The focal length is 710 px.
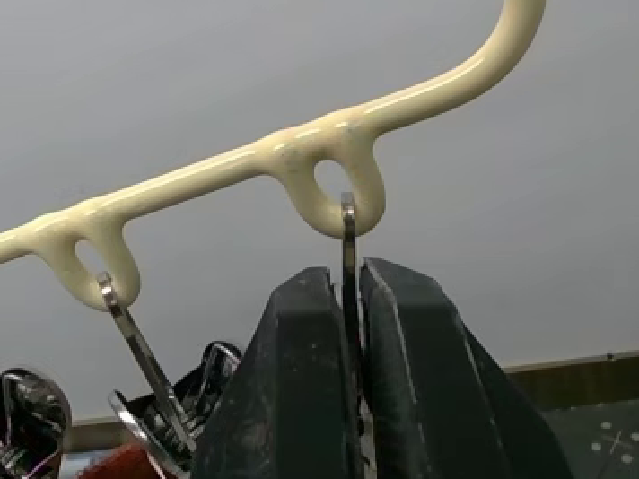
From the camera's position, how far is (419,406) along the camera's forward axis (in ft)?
0.225

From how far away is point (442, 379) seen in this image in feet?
0.236

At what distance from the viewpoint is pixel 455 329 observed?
79 millimetres

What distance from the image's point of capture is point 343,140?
0.383ft

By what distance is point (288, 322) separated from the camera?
8.1 cm

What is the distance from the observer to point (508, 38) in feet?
0.377

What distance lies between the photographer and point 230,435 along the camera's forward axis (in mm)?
69

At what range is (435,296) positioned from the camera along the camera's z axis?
85 millimetres

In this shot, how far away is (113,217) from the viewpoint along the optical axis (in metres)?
0.126
